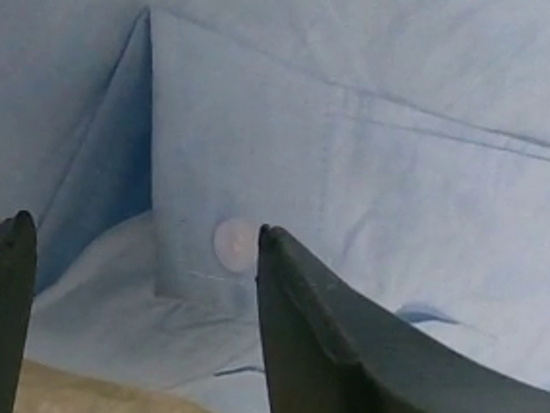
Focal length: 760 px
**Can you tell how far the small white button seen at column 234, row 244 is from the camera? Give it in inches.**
8.0 inches

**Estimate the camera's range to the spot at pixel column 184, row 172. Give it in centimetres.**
18.9 centimetres

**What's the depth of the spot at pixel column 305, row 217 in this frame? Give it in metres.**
0.214 metres

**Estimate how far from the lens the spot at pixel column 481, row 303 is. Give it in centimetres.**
26.6 centimetres

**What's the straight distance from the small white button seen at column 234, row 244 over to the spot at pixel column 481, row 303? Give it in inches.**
4.0 inches

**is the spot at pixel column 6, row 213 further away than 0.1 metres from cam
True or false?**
true

